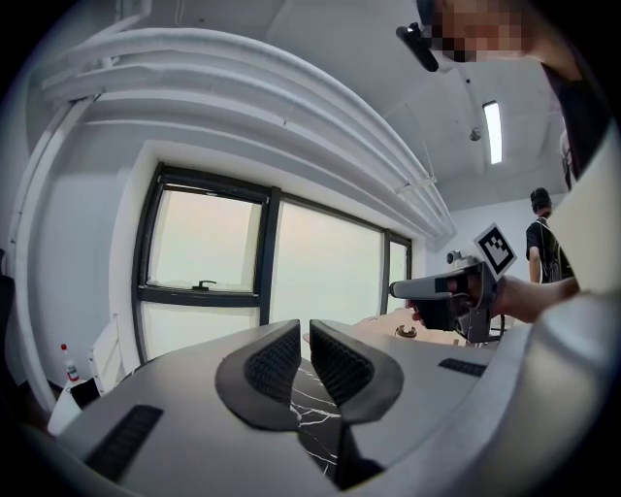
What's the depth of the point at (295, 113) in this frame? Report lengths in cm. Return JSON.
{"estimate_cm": 64.4}

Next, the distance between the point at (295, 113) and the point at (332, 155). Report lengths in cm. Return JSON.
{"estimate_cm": 47.3}

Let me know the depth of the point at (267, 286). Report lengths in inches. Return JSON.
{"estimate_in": 40.7}

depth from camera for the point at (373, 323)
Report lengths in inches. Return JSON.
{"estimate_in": 41.8}

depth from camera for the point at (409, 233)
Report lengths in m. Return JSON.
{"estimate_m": 2.119}

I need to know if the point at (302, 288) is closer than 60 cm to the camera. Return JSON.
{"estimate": false}

